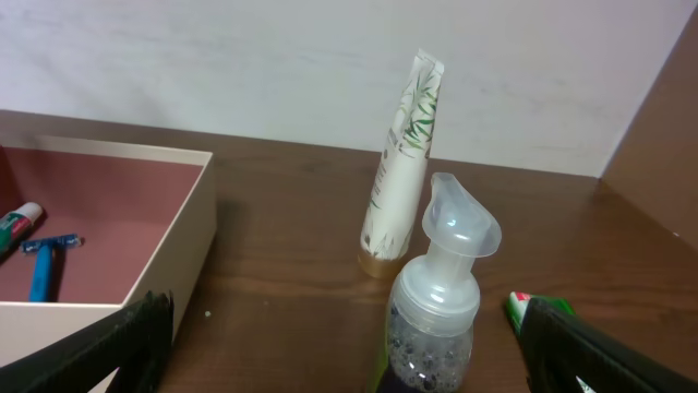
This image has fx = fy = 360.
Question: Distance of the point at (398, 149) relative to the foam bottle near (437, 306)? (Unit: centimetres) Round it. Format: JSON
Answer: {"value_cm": 15}

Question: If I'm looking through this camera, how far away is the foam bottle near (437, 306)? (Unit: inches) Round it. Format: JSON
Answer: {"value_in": 6}

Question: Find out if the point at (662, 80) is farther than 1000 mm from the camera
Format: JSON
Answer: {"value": false}

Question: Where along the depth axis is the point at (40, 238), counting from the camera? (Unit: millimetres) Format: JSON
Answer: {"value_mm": 333}

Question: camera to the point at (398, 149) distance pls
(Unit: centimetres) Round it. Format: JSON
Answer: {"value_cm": 29}

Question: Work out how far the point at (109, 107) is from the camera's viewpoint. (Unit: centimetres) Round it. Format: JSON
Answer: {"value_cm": 57}

